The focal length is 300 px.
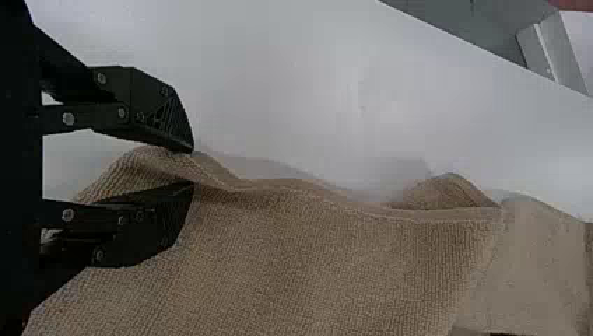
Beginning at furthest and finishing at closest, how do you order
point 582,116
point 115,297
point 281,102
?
1. point 582,116
2. point 281,102
3. point 115,297

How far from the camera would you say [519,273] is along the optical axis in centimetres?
27.0

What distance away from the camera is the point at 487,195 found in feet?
0.980

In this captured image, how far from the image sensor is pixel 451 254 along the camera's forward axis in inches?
7.52

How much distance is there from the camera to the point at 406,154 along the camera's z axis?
0.904 ft

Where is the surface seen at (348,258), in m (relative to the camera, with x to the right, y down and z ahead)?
(0.036, 0.063, 0.208)

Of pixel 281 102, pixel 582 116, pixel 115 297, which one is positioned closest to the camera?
pixel 115 297

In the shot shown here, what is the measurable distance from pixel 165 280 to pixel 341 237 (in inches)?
4.55

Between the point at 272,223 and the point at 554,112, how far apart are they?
0.374 metres

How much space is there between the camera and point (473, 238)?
18.9 cm

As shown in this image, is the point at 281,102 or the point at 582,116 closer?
the point at 281,102

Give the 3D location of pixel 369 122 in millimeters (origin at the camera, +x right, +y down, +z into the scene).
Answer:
(65, -39, 269)

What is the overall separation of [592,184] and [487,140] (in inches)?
6.42

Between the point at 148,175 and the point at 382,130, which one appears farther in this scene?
the point at 382,130

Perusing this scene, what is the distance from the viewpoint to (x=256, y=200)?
204 millimetres

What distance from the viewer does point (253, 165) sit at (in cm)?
22.8

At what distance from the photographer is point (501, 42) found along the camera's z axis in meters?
1.645

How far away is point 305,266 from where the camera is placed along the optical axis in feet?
0.654

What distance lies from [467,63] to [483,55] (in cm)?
3.0

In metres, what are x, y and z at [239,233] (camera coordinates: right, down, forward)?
(-0.037, 0.043, 0.198)

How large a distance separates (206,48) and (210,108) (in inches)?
1.93

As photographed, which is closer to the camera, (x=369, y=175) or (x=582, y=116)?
(x=369, y=175)

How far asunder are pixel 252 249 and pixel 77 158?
0.123m
